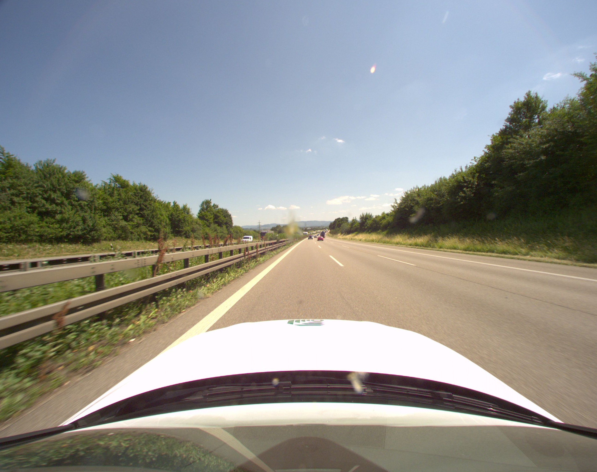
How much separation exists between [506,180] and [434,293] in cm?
2675

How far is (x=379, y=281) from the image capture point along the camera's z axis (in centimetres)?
747

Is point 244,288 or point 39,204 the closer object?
point 244,288

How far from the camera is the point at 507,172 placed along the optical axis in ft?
75.5

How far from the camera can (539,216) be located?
19.4 m

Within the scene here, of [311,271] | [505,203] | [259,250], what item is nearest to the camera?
[311,271]

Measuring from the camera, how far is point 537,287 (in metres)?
6.34

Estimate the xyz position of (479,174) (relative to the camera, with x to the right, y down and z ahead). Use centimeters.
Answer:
(2223, -748, 2802)

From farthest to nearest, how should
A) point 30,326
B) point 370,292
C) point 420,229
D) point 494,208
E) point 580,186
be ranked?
point 420,229 → point 494,208 → point 580,186 → point 370,292 → point 30,326

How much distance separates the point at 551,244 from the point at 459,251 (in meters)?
5.32

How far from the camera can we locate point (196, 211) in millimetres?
60923

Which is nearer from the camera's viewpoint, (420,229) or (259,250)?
(259,250)

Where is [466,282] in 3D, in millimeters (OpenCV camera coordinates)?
(5269, 1507, 7199)

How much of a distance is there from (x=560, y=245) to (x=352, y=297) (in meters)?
17.9

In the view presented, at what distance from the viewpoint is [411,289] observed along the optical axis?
6.36m

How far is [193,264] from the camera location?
7593mm

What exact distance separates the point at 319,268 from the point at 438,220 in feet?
102

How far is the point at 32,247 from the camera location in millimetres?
21482

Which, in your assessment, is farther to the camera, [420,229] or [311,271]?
[420,229]

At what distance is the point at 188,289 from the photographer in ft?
20.7

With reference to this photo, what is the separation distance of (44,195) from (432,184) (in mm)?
54387

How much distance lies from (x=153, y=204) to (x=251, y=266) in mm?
39881

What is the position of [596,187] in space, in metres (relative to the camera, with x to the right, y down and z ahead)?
(21.19, -3.33, 16.12)
